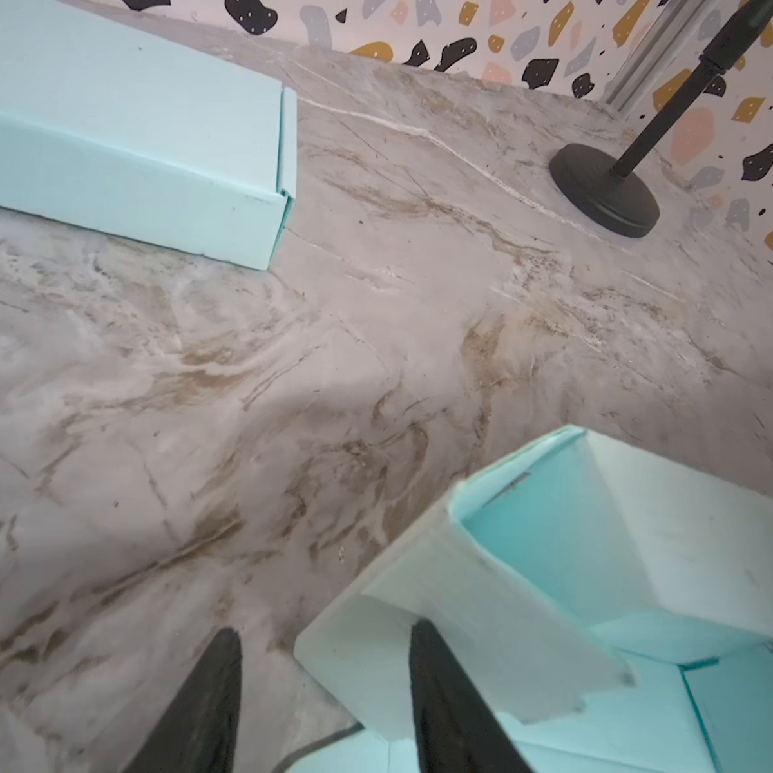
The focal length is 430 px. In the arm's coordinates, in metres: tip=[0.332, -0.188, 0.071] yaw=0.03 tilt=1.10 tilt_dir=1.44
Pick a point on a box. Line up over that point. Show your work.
Box: at (69, 119)
Going straight down, the gripper lands at: (263, 684)
Offset right in the picture ≈ -0.104 m
Offset up in the picture ≈ 0.182 m
Picture right, in the arm's axes = (cos(yaw), sin(yaw)) = (cos(0.03), sin(0.03)) = (1.000, 0.030)
Picture up, in the arm's axes = (-sin(yaw), cos(yaw)) = (-0.030, 1.000)
Move = offset right × picture right + offset up × picture up = -0.104 × (1.000, 0.030) + 0.182 × (-0.030, 1.000) = (-0.109, 0.179) m
Goal = tip + move = (0.332, -0.188) + (-0.109, 0.179) = (0.223, -0.009) m
Length of the move = √((-0.109)² + 0.179²) = 0.210 m
Lined up before the move (within 0.02 m)? 0.210 ≥ 0.02, so no
